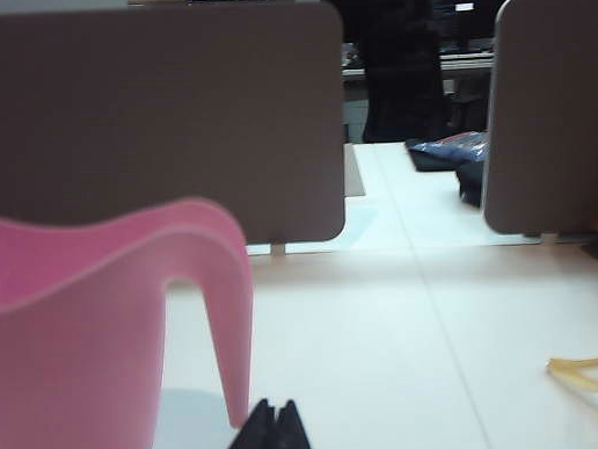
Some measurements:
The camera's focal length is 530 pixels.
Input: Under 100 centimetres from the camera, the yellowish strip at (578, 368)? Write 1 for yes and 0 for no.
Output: 1
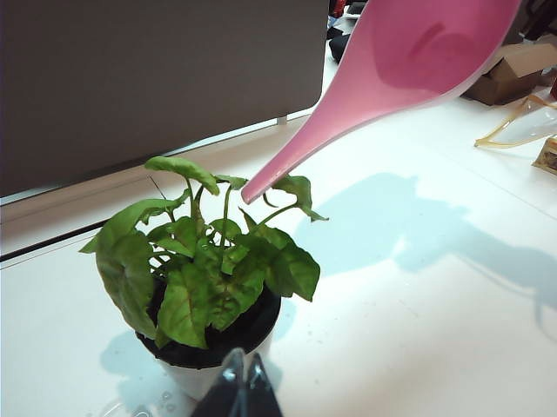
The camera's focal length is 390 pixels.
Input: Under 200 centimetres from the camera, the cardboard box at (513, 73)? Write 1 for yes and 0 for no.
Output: 1
